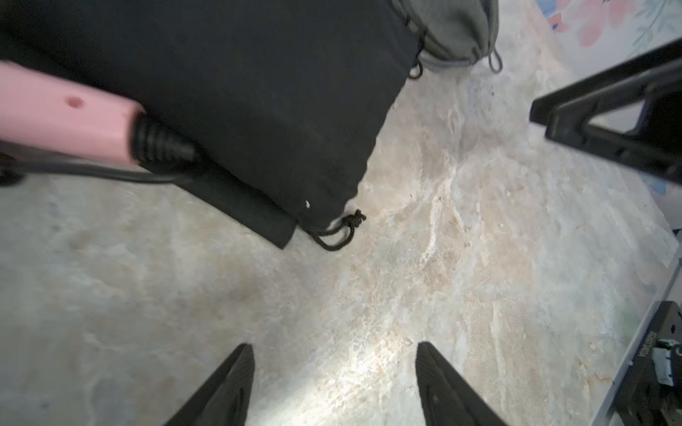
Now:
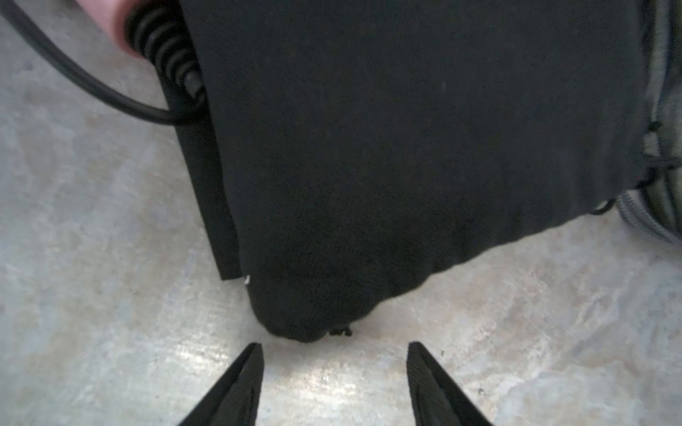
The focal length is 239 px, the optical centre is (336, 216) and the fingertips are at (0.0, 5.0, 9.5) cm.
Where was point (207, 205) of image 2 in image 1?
[246, 211]
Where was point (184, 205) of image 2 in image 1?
[226, 230]
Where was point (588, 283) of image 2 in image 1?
[442, 112]
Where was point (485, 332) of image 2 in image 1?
[420, 169]
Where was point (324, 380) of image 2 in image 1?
[372, 256]
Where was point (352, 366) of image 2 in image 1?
[379, 237]
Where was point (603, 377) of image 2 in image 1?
[480, 149]
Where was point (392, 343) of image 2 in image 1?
[386, 210]
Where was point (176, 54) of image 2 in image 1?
[168, 140]
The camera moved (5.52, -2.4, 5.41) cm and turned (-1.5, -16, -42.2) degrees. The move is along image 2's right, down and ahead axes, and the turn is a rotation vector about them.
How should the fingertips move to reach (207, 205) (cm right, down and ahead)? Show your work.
Same point in image 1: (246, 211)
Lens distortion: small
Corrected for the turn = (246, 211) rotated by (1.5, 16, 42.2) degrees = (338, 172)
Parallax in x = 338 - 207 = 131 px
Pixels from centre = 338 - 336 = 2 px
Depth = (focal length × move right - pixels from centre × move ahead) / parallax = (239 × 5.52 - 2 × 5.41) / 131 = (1319.28 - 10.82) / 131 = 1308.46 / 131 = 10.0 cm
Right of the camera = (x - centre x) × depth / focal length = (207 - 336) × 10.0 / 239 = -5.4 cm
Down from the camera = (y - centre y) × depth / focal length = (205 - 216) × 10.0 / 239 = -0.5 cm
Offset = (right, down, depth) - fingertips = (-5.4, -0.5, 10.0) - (0.0, 5.0, 9.5) = (-5.4, -5.5, 0.5) cm
Would closing now pinch that exact spot? no
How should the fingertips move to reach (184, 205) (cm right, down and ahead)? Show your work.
Same point in image 1: (226, 230)
Lens distortion: small
Corrected for the turn = (226, 230) rotated by (1.5, 16, 42.2) degrees = (313, 174)
Parallax in x = 313 - 184 = 129 px
Pixels from centre = 313 - 336 = -23 px
Depth = (focal length × move right - pixels from centre × move ahead) / parallax = (239 × 5.52 - (-23) × 5.41) / 129 = (1319.28 - (-124.43)) / 129 = 1443.71 / 129 = 11.2 cm
Right of the camera = (x - centre x) × depth / focal length = (184 - 336) × 11.2 / 239 = -7.1 cm
Down from the camera = (y - centre y) × depth / focal length = (205 - 216) × 11.2 / 239 = -0.5 cm
Offset = (right, down, depth) - fingertips = (-7.1, -0.5, 11.2) - (0.0, 5.0, 9.5) = (-7.1, -5.5, 1.7) cm
Would closing now pinch that exact spot? no
